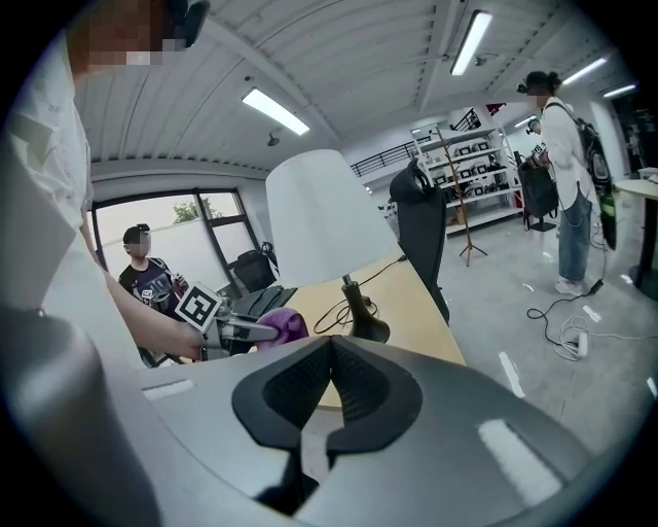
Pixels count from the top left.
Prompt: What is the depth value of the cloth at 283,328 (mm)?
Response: 269 millimetres

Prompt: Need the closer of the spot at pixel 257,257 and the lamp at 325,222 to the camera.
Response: The lamp at 325,222

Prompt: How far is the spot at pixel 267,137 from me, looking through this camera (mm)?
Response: 2191 millimetres

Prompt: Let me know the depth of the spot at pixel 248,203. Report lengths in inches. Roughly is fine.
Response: 115 inches

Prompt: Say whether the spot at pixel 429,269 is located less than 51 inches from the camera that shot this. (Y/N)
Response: Y

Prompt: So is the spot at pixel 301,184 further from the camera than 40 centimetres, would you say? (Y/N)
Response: N

